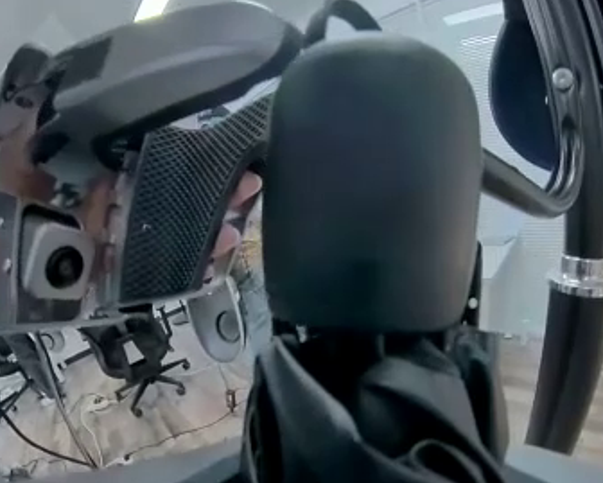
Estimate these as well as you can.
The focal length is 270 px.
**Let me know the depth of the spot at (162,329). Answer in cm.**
186.9 cm from the camera.

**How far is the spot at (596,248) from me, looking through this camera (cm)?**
Its depth is about 10.7 cm.

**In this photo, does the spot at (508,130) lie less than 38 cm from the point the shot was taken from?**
yes

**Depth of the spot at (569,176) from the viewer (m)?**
Its depth is about 0.102 m.

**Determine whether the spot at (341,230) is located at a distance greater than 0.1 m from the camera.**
no

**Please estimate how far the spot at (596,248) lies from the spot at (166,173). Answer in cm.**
roughly 24.0 cm

